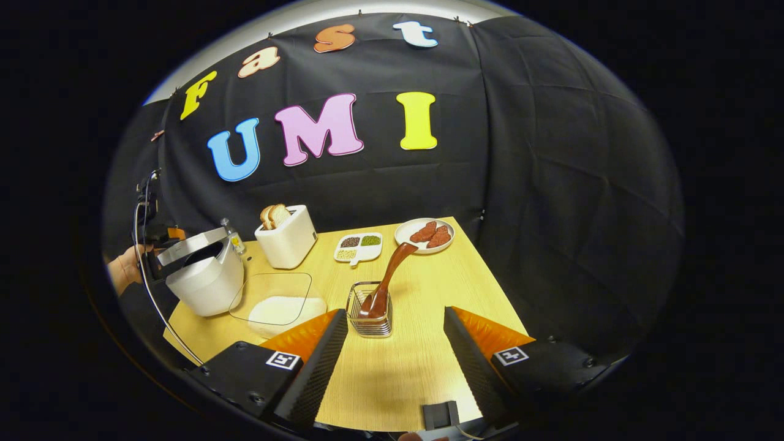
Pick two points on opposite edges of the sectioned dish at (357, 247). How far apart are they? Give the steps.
Real size ≈ 16.1 cm
Edge pixels: (334, 252), (382, 246)
Size in the image = √((382 − 334)² + (252 − 246)²) = 48 px
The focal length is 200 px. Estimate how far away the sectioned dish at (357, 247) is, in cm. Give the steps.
Distance = focal length × real size ÷ size in the image = 200 × 16.1 ÷ 48 = 67.1 cm
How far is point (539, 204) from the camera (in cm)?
60.1
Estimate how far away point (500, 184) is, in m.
0.780
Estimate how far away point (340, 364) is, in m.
0.272
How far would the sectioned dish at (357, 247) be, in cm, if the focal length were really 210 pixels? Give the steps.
Distance = focal length × real size ÷ size in the image = 210 × 16.1 ÷ 48 = 70.4 cm
